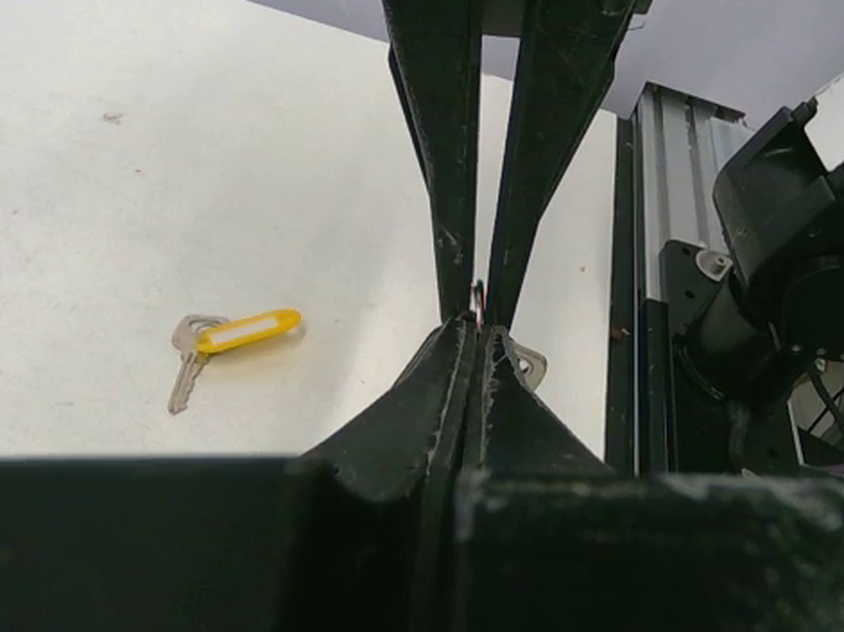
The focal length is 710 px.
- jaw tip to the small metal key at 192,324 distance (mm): 235
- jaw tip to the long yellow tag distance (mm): 208
